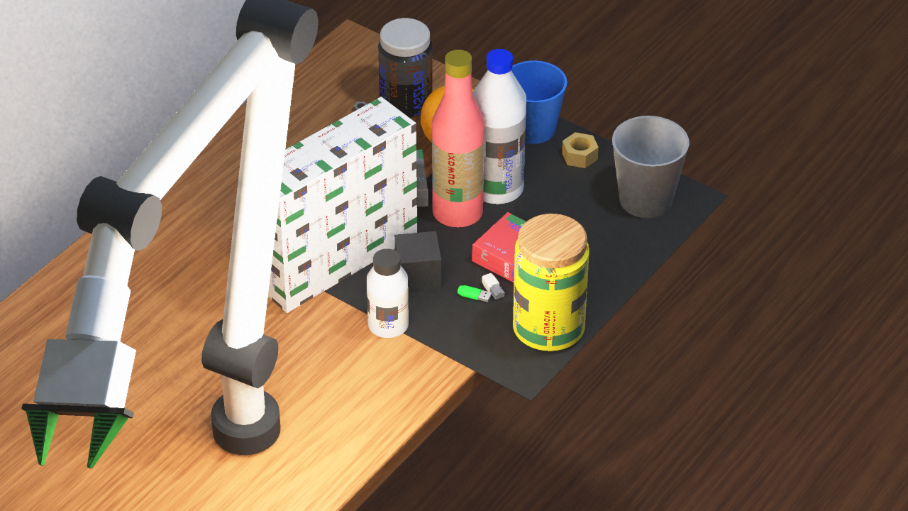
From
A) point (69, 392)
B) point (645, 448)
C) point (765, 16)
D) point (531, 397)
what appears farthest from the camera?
point (765, 16)

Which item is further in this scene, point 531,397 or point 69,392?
point 531,397

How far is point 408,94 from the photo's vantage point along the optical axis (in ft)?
9.626

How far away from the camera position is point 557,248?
2590 millimetres

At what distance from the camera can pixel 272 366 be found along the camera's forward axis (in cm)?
251.9

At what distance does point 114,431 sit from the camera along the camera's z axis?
7.247 feet

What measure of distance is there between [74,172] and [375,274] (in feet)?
1.866

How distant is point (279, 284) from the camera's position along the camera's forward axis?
2699 mm

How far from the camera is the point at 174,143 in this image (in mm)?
2286

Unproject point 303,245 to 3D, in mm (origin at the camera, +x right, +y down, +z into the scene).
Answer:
(-168, -11, 2671)

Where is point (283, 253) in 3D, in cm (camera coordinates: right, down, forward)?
(-18.9, -0.2, 265.5)

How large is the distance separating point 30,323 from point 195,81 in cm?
57.5

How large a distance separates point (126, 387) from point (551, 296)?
564mm

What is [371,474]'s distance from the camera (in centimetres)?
254.8

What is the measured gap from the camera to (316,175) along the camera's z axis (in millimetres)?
2626

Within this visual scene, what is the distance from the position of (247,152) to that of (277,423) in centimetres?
33.5

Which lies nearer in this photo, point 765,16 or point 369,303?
point 369,303
